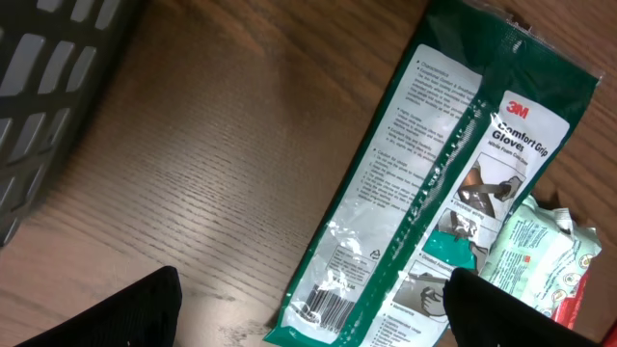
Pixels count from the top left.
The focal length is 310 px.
The end effector points straight at the printed barcode at [326, 308] after shifting 1.3 cm to the right and 13.5 cm down.
The gripper's remaining advance to be level with the printed barcode at [326, 308] is 10.7 cm.
